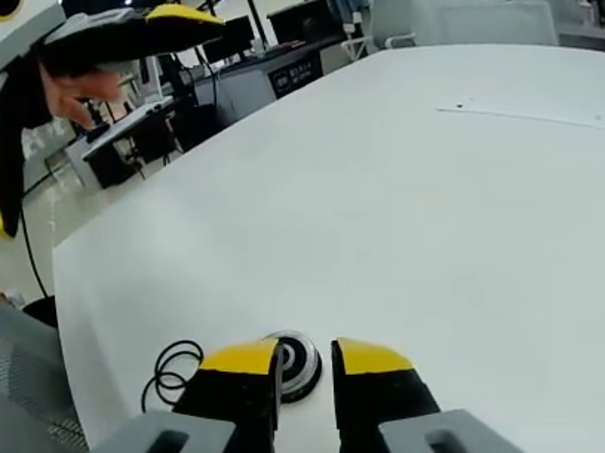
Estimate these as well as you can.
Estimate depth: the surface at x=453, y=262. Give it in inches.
8.0 in
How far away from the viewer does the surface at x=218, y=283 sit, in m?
0.264 m
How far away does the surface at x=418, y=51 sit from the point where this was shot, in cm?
83.9 cm
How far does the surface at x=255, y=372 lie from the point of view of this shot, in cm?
7.7 cm
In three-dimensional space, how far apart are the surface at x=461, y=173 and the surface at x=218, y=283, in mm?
251 mm
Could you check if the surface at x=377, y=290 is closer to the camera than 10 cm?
no
